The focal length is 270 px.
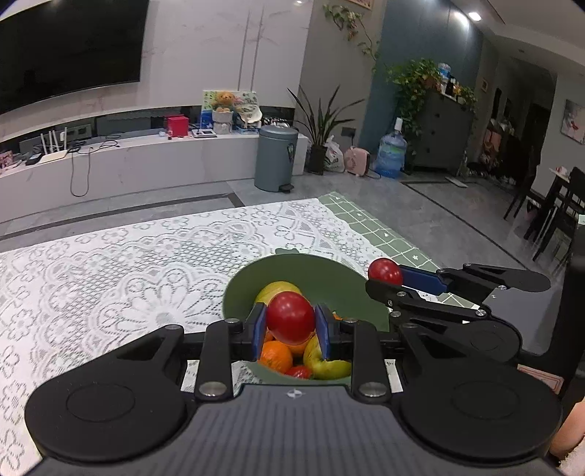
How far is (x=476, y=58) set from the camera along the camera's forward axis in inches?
100.72

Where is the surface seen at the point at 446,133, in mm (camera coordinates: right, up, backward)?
(1774, 1291, -2628)

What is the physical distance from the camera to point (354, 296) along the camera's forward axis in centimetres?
36.8

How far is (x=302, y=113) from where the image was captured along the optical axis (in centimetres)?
202.1

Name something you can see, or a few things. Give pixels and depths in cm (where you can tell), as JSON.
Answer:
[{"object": "yellow-green apple", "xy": [278, 289]}, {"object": "red tomato", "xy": [290, 317], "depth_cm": 14.1}, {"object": "green bowl", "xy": [322, 271], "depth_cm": 38.7}]

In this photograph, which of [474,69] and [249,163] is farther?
[474,69]

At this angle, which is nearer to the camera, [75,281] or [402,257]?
[75,281]

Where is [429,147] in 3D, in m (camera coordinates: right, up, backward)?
(1.479, 1.064, -2.597)

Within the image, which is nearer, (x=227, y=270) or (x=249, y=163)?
(x=227, y=270)

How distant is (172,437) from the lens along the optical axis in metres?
0.042

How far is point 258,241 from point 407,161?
2.505 metres

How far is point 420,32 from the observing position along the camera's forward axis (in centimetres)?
199.8

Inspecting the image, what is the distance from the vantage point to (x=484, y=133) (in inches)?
141.50

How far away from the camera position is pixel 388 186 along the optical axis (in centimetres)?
223.8

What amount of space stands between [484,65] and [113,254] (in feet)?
15.932

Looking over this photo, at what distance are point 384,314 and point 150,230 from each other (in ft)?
1.539

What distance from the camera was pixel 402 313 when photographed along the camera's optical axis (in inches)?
6.38

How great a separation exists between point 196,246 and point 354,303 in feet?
1.006
